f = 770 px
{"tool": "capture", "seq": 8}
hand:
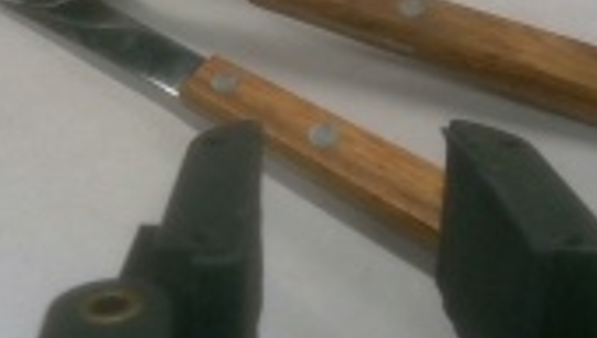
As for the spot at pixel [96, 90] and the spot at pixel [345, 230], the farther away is the spot at pixel [96, 90].
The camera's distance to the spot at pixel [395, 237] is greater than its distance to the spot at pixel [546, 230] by 0.081 metres.
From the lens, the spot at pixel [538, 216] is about 0.078 metres away.
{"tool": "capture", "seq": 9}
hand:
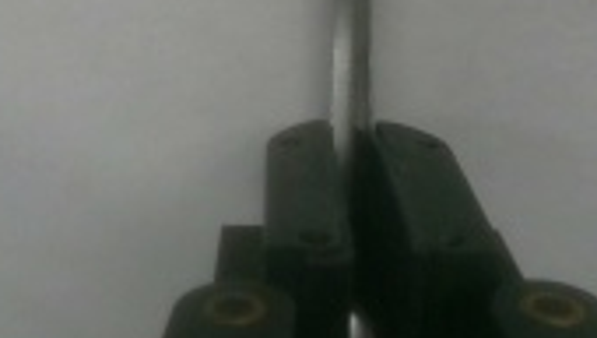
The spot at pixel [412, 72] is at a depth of 0.114 metres.
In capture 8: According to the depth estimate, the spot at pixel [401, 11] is 0.166 metres from the camera.
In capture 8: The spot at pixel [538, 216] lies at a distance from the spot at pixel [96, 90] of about 0.134 metres.
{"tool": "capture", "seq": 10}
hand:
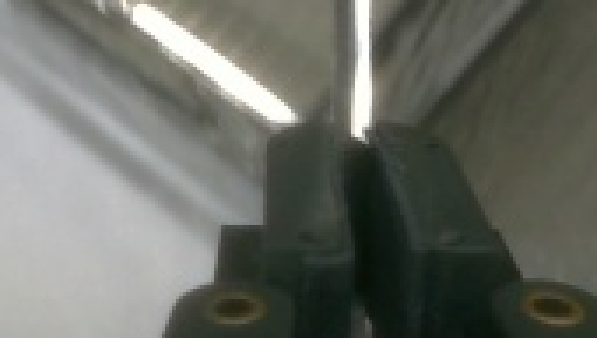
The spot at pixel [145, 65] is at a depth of 0.221 metres.
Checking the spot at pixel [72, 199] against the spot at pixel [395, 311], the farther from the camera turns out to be the spot at pixel [72, 199].
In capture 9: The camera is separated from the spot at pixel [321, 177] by 0.085 metres.
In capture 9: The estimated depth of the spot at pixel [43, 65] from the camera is 0.112 metres.
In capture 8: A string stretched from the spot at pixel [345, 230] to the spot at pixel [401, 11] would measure 0.049 metres.
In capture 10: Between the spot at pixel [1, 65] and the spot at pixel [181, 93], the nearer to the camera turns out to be the spot at pixel [181, 93].
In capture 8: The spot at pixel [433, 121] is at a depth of 0.173 metres.
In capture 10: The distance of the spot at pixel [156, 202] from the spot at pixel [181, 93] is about 0.043 metres.
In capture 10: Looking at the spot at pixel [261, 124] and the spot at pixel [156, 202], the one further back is the spot at pixel [156, 202].
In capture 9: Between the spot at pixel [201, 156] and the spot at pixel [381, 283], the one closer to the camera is the spot at pixel [381, 283].
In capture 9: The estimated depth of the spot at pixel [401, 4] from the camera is 0.114 metres.
